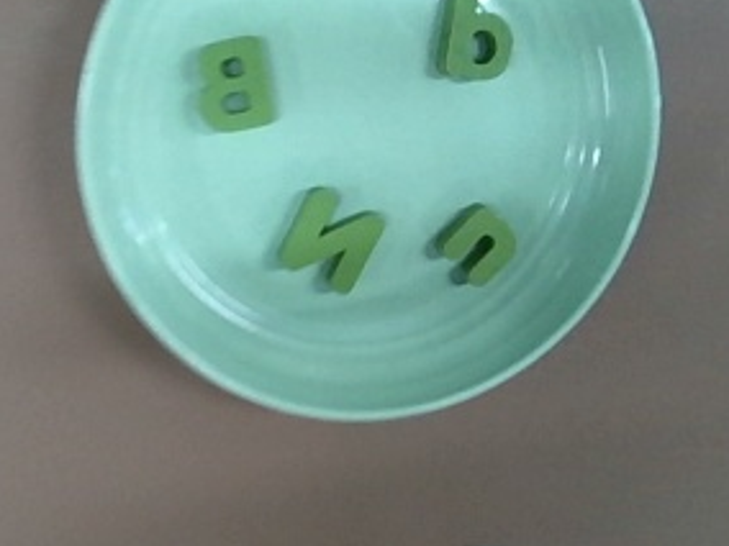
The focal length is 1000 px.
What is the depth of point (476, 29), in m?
0.35
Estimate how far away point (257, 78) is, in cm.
34.1
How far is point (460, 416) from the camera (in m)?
0.39
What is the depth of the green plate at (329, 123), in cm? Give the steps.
True span ~ 19.9 cm
Edges: (78, 123), (658, 123)
Span in the image = 658 - 78 = 580 px
Distance from the camera = focal length * true span / span in the image = 1000 * 19.9 / 580 = 34.3 cm
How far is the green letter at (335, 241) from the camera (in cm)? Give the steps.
True span ~ 3.1 cm
Edges: (293, 220), (369, 258)
Span in the image = sqrt((369 - 293)**2 + (258 - 220)**2) = 85 px
Distance from the camera = focal length * true span / span in the image = 1000 * 3.1 / 85 = 36.5 cm
